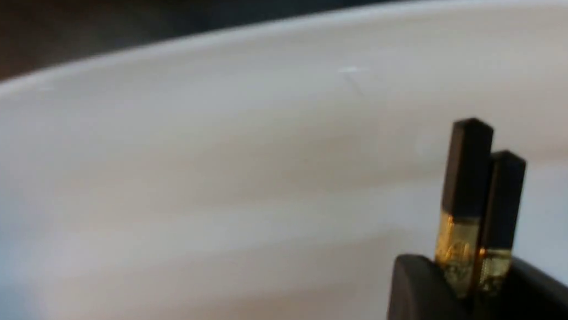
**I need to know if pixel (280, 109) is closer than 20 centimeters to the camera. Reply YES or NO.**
YES

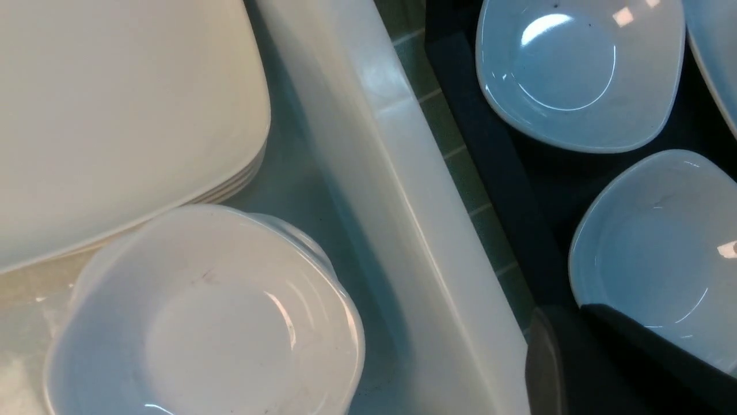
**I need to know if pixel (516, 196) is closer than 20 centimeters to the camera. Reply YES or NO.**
NO

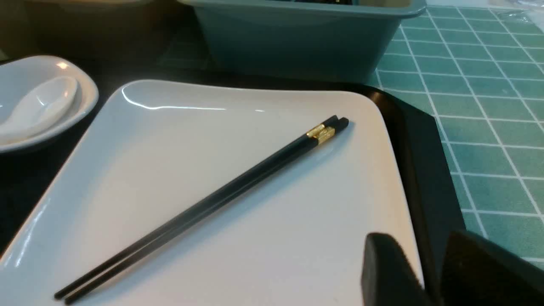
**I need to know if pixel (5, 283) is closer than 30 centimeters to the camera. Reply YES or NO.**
YES

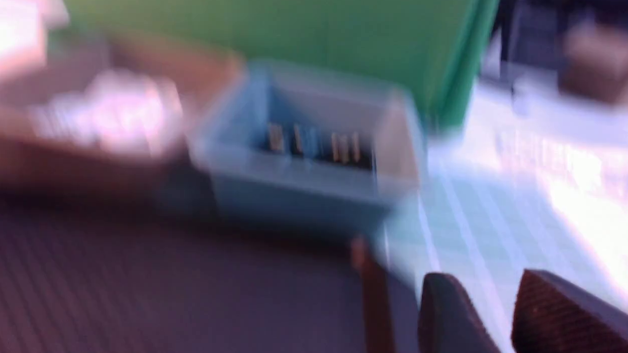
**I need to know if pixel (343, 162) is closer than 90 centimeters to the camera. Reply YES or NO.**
YES

